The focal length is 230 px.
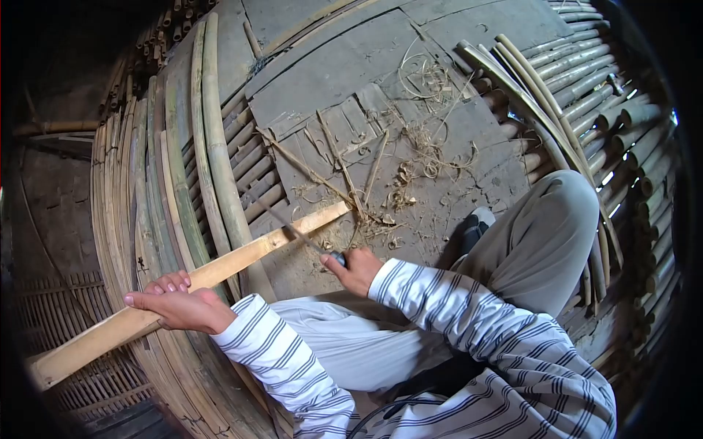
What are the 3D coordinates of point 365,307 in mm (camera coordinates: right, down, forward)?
(47, 188, 461)

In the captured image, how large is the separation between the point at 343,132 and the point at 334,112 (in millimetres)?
85

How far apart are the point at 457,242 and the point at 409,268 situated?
23.4 cm

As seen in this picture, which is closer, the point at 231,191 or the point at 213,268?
the point at 213,268

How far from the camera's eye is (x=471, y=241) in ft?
1.680

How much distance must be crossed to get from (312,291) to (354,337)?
406 mm

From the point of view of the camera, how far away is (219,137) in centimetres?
76.8

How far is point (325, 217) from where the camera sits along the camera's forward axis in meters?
0.572

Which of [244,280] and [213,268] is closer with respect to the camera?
[213,268]

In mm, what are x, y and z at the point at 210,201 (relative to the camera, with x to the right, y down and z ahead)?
(-512, -72, 757)

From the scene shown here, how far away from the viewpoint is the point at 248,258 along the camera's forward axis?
357 mm

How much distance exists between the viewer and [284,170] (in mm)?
739

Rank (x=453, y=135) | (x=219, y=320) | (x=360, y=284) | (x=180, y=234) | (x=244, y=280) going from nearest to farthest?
(x=219, y=320) < (x=360, y=284) < (x=453, y=135) < (x=244, y=280) < (x=180, y=234)

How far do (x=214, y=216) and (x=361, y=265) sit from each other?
25.54 inches

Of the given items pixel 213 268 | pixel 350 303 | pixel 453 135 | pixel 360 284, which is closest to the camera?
pixel 213 268

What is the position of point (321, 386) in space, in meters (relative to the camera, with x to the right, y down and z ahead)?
(-0.038, 0.277, 0.299)

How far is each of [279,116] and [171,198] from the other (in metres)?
0.713

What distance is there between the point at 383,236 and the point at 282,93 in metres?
0.618

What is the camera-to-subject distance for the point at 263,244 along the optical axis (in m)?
0.391

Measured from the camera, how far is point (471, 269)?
41.2 centimetres

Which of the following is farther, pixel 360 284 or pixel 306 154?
pixel 306 154

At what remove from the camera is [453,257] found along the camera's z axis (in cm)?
53.5

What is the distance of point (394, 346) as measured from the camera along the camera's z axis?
335mm
